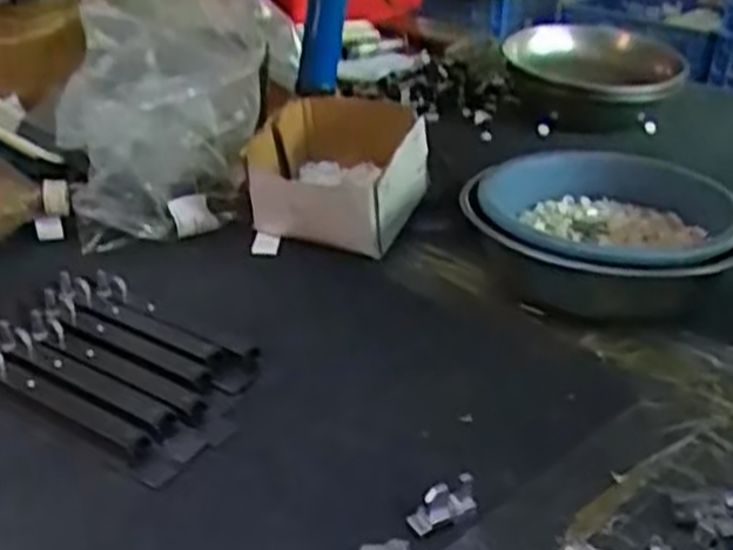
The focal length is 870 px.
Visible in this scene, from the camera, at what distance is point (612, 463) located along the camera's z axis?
1.726 ft

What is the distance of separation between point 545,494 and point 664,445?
0.307 ft

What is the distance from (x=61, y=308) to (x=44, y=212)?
0.550ft

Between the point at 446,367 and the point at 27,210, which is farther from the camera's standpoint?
the point at 27,210

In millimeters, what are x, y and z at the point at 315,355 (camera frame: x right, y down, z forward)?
(-36, 56, 605)

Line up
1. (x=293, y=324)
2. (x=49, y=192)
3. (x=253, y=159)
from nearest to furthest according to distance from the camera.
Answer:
(x=293, y=324)
(x=49, y=192)
(x=253, y=159)

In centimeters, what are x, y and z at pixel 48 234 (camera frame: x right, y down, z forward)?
(-28.2, -3.6, 76.5)

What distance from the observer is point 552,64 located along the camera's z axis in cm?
107.8

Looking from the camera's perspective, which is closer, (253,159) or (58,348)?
(58,348)

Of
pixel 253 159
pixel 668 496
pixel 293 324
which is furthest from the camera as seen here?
pixel 253 159

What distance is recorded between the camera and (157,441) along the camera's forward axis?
1.660 feet

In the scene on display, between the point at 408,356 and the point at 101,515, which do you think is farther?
the point at 408,356

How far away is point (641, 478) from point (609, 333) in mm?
159

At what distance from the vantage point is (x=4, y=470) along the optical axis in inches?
18.98

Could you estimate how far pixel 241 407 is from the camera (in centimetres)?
55.3

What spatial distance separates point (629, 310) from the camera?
672 mm

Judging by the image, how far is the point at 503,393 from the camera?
22.71 inches

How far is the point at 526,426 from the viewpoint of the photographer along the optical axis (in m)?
0.55

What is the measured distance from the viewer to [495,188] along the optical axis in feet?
2.44

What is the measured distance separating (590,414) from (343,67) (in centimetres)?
74.2

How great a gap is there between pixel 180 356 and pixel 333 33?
0.43 meters

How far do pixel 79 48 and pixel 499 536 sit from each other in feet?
2.31

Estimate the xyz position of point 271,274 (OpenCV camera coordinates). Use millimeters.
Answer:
(-79, 0, 728)
